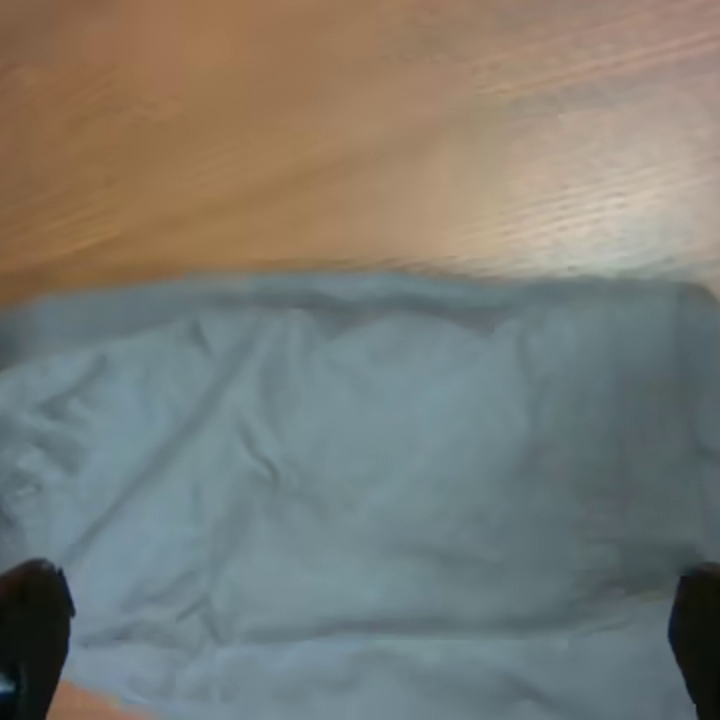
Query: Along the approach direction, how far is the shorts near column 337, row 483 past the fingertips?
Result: Approximately 229mm.
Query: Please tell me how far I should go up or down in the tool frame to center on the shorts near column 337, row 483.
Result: 143mm down.
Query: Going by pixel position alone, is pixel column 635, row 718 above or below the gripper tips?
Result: Below.
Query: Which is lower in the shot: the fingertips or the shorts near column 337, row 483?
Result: The fingertips.
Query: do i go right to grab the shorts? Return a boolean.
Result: False
